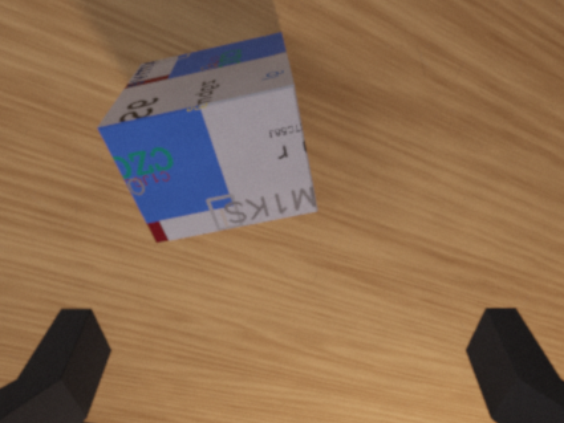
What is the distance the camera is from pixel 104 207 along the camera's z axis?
0.299 meters

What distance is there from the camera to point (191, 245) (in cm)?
32.5

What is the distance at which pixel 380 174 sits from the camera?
0.296m

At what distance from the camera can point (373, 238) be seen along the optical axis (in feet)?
1.084

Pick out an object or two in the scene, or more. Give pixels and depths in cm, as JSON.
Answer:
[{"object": "box", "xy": [212, 139], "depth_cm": 17.8}]

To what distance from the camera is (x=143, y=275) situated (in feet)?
1.114

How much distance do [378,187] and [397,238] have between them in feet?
0.174

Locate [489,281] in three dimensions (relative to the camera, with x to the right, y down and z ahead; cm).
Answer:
(18.4, 6.3, 36.8)

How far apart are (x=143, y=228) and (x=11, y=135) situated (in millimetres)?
102

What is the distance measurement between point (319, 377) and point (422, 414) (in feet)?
0.524

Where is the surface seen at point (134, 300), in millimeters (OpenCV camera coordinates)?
(-125, 76, 356)

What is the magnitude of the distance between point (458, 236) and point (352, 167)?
0.115 metres

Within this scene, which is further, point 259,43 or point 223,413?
point 223,413

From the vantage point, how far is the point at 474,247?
34.3 cm

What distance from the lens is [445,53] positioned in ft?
0.817

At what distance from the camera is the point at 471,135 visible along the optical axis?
282mm

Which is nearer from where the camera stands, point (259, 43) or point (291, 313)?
point (259, 43)

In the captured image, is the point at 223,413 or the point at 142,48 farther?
the point at 223,413
